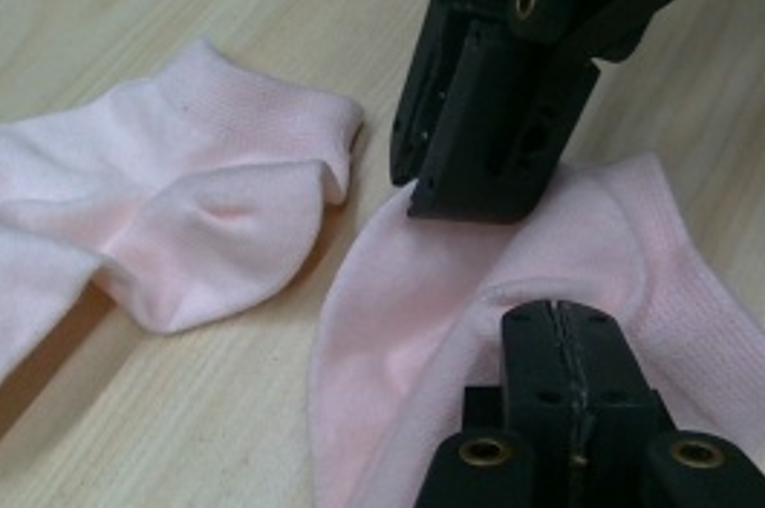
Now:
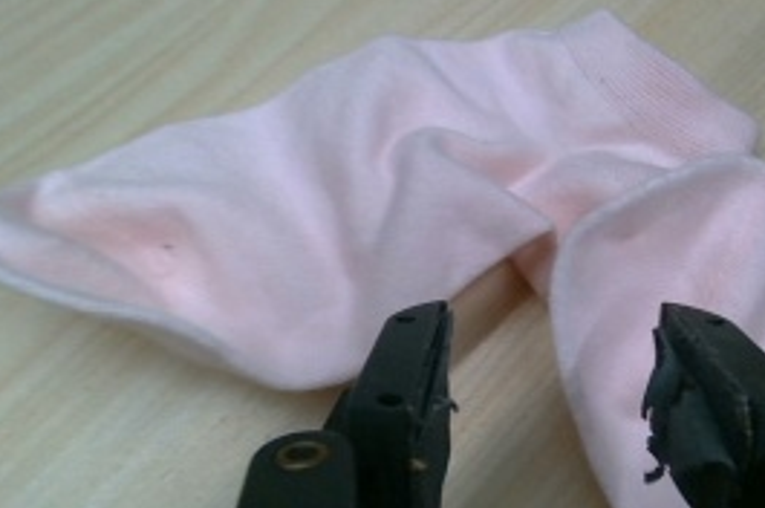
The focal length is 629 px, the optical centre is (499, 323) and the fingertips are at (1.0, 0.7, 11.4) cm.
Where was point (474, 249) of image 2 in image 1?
[37, 306]
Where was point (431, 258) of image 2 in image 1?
out of view
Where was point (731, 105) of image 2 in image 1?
[318, 91]
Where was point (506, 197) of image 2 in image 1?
[53, 246]
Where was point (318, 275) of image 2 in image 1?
out of view
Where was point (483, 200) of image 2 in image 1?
[29, 256]
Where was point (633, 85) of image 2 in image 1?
[215, 102]
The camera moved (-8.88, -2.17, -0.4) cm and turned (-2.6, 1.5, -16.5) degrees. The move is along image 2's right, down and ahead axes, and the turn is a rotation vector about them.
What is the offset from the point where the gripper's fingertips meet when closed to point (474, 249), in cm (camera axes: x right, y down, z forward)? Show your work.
In image 1: (37, 306)
Lens distortion: small
Without the rotation = (37, 306) rotated by (2.6, -1.5, 16.5) degrees = (37, 141)
Parallax in x = 37 − 474 = -437 px
Pixels from centre = 37 − 499 = -462 px
Depth = (focal length × move right − pixels from centre × move ahead) / parallax = (629 × (-8.88) − (-462) × (-0.4)) / (-437) = (-5585.52 − 184.8) / (-437) = -5770.32 / (-437) = 13.2 cm
Right of the camera = (x − centre x) × depth / focal length = (474 − 499) × 13.2 / 629 = -0.5 cm
Down from the camera = (y − centre y) × depth / focal length = (249 − 323) × 13.2 / 629 = -1.6 cm
From the fingertips = (right, down, depth) − fingertips = (-0.5, -1.6, 13.2) − (1.0, 0.7, 11.4) = (-1.5, -2.3, 1.8) cm
Between the fingers? no
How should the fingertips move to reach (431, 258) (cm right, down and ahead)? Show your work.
In image 1: out of view, so can't triangulate
Depth by eye ≈ 12.6 cm
Right of the camera = (x − centre x) × depth / focal length = (431 − 499) × 12.6 / 629 = -1.4 cm
Down from the camera = (y − centre y) × depth / focal length = (258 − 323) × 12.6 / 629 = -1.3 cm
From the fingertips = (right, down, depth) − fingertips = (-1.4, -1.3, 12.6) − (1.0, 0.7, 11.4) = (-2.4, -2.0, 1.2) cm
Between the fingers? no
